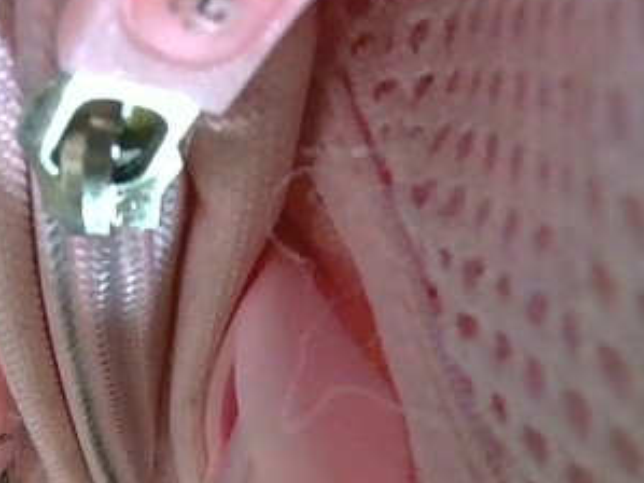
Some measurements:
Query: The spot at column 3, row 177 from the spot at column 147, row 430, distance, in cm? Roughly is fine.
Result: Roughly 3 cm
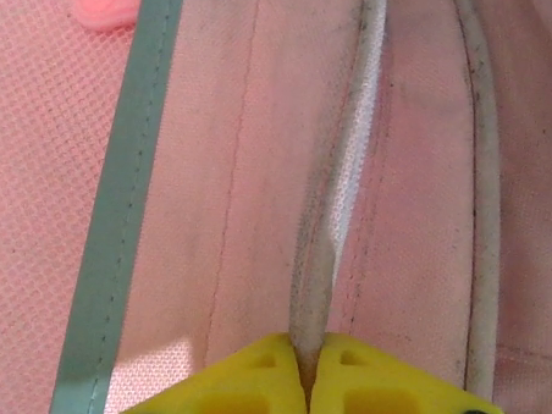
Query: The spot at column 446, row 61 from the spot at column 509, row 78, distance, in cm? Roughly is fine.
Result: Roughly 2 cm
